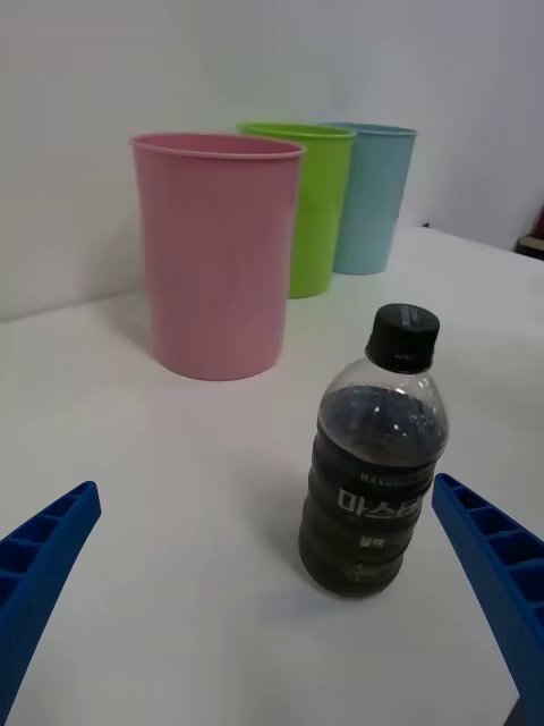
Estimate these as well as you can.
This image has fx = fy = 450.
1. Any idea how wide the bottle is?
6.4 cm
